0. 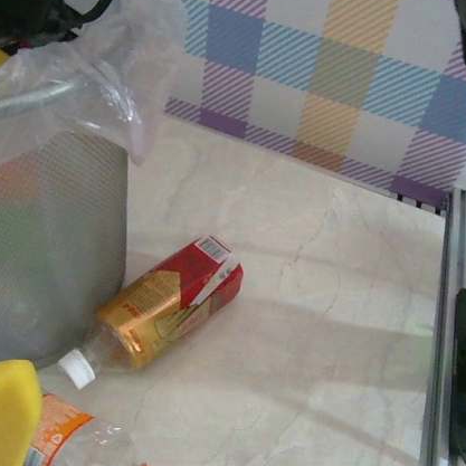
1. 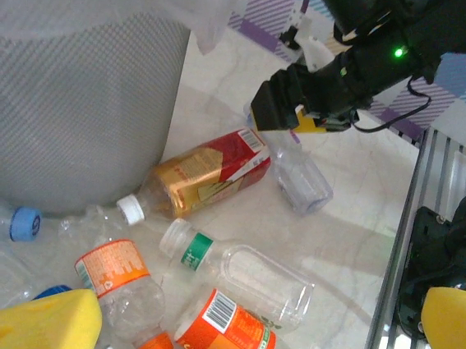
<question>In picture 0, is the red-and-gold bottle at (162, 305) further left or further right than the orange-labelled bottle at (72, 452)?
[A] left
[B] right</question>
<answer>[B]</answer>
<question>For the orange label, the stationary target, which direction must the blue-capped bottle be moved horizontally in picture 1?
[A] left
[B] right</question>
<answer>[B]</answer>
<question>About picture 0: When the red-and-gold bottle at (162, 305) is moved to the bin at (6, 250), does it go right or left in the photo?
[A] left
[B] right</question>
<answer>[A]</answer>
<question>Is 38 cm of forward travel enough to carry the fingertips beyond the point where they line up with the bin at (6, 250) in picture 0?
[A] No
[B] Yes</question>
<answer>[B]</answer>
